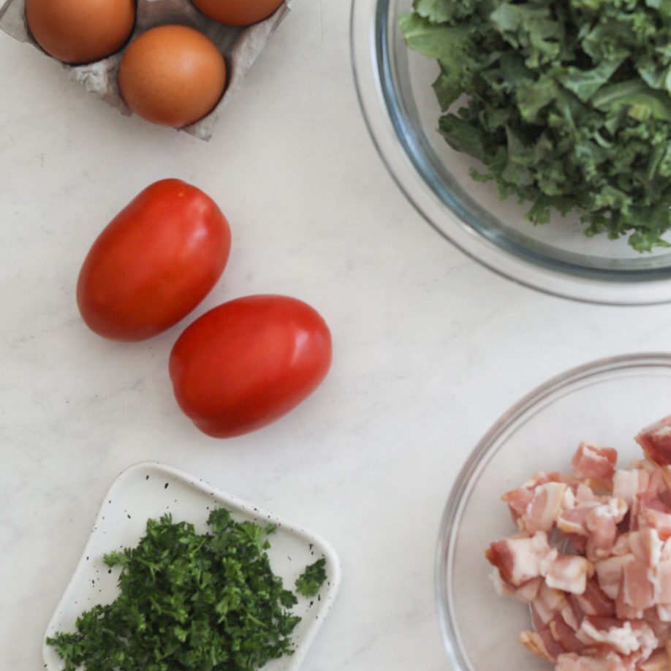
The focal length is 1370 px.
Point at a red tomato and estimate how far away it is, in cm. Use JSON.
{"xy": [153, 262], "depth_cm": 56.3}
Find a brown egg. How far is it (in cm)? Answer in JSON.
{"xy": [80, 7], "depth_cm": 54.4}
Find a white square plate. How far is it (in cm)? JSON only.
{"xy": [104, 582], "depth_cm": 59.7}
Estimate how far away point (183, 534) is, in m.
0.584
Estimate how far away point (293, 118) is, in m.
0.596
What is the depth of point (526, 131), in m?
0.507
